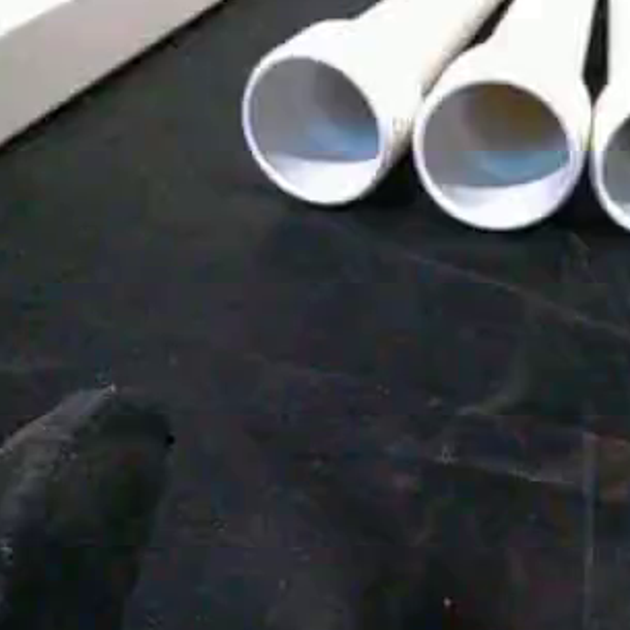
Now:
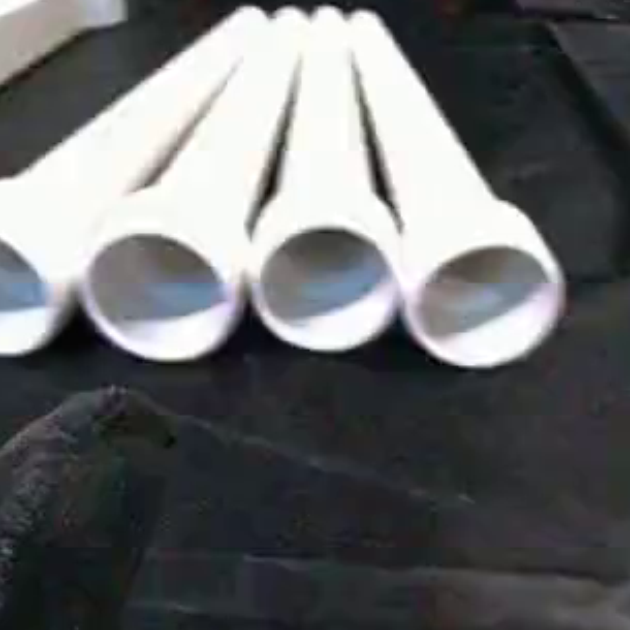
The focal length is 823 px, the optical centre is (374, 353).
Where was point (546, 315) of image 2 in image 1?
out of view
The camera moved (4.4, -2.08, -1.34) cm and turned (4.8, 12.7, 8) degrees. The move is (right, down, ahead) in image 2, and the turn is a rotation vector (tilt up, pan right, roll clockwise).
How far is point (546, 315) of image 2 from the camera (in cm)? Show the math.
Same point in image 1: out of view, so can't triangulate
Estimated depth ≈ 27.7 cm
